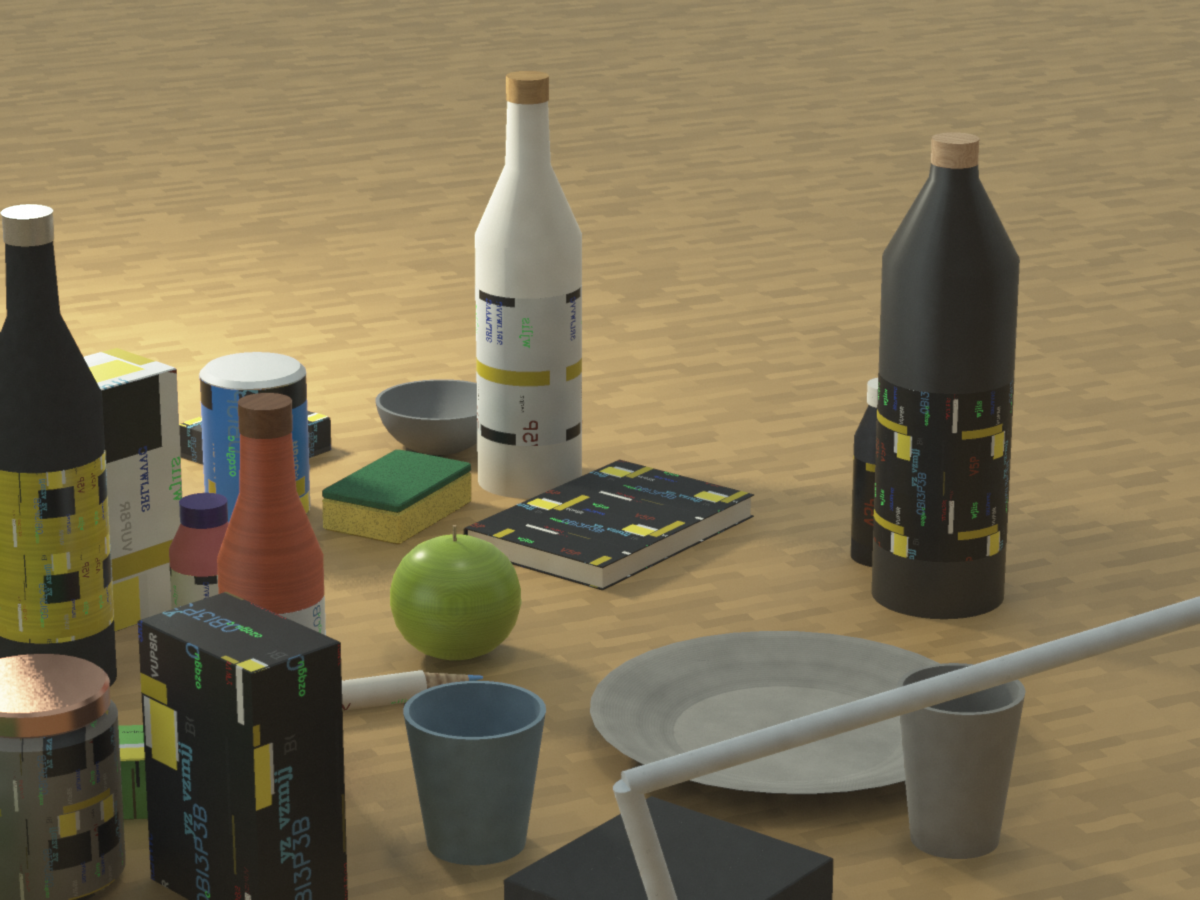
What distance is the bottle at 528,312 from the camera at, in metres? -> 2.25
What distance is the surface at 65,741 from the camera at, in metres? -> 1.68
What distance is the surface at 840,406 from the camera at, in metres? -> 2.50
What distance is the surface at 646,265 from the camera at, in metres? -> 2.87
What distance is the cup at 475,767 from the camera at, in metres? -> 1.73
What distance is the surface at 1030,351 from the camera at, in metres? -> 2.63
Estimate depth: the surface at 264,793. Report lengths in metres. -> 1.65
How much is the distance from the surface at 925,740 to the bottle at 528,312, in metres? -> 0.62
